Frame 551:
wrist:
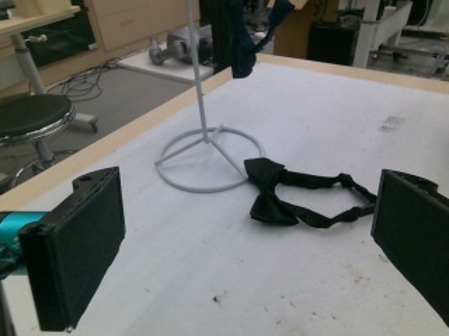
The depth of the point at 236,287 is 25 cm.
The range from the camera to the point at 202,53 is 247 cm.
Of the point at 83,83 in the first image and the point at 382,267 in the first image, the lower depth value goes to the point at 382,267 in the first image.
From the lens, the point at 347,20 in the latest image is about 299 cm away.
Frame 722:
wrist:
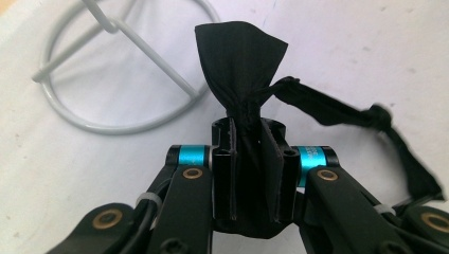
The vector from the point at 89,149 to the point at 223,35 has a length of 12 cm.
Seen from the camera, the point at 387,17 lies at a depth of 17 cm.
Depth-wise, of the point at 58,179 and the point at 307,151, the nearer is the point at 307,151.
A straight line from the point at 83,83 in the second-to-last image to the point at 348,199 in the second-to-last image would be 251 cm long.
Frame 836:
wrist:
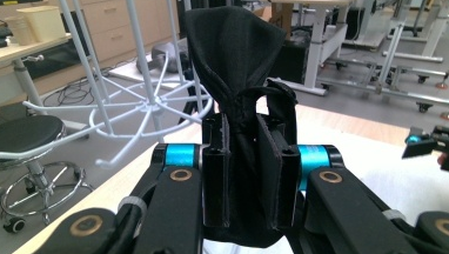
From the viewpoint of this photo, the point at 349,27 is 307 cm away.
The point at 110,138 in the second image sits 15 cm from the camera.
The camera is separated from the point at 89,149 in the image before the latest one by 15 cm.
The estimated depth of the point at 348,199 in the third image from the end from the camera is 32 cm.
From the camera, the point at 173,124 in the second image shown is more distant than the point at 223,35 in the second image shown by 6 cm.
